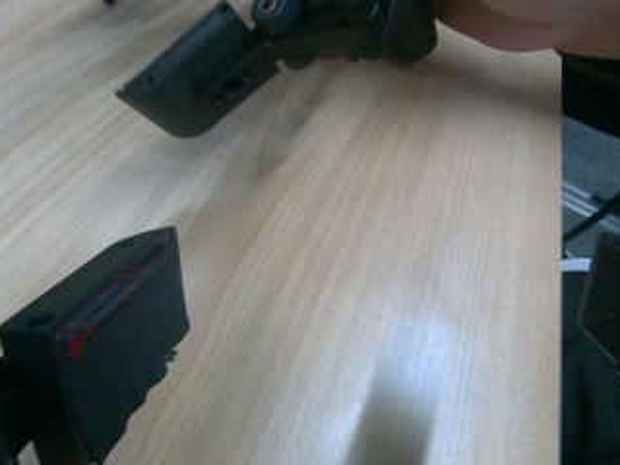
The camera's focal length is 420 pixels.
Has the point at (485, 355) got more than 34 centimeters of space between it and the camera? (yes/no)
Answer:
no
From where this photo was taken, how far away is the point at (175, 109)? Measure in cm.
Answer:
12.0
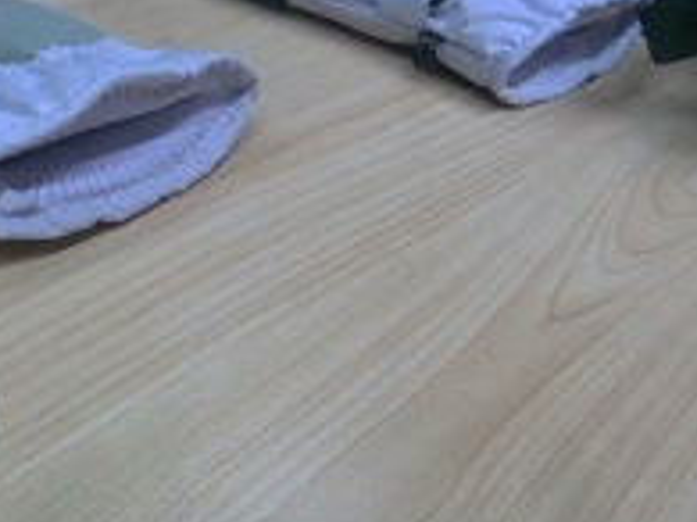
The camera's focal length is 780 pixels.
Has the point at (212, 445) got more than 10 centimeters of space between it and the camera? (yes/no)
Answer:
yes
From where this photo was taken, how far away is the point at (216, 505)? Measure in cm.
Answer:
15.2
